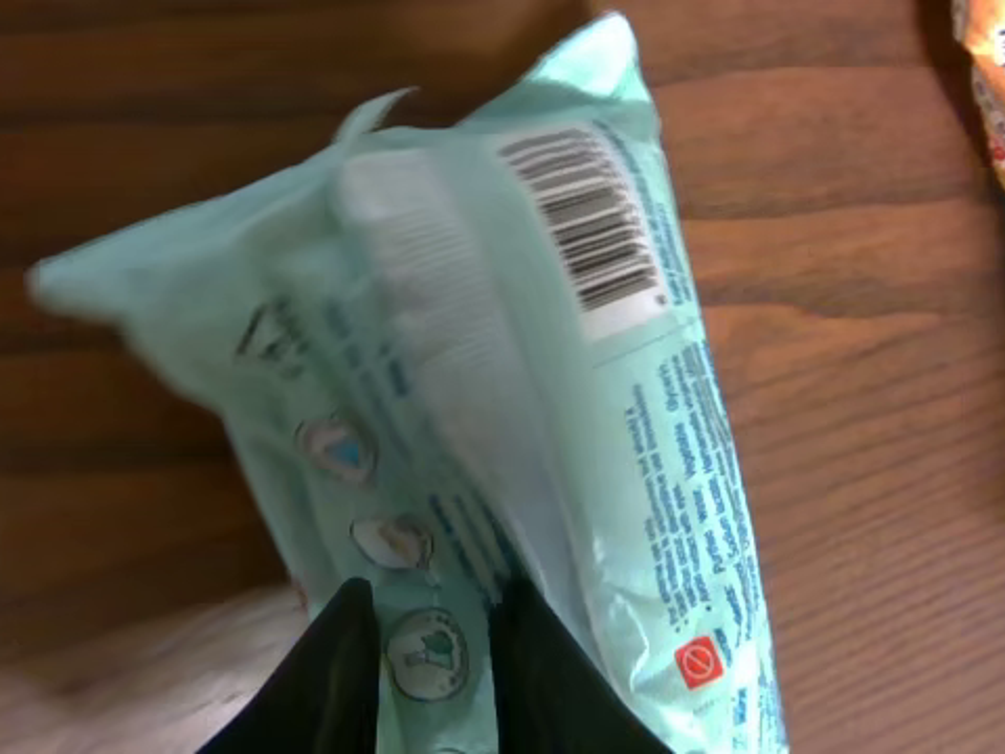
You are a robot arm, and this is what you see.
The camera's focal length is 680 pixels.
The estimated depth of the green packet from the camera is 7.8 centimeters.
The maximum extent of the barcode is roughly 2.7 centimeters.
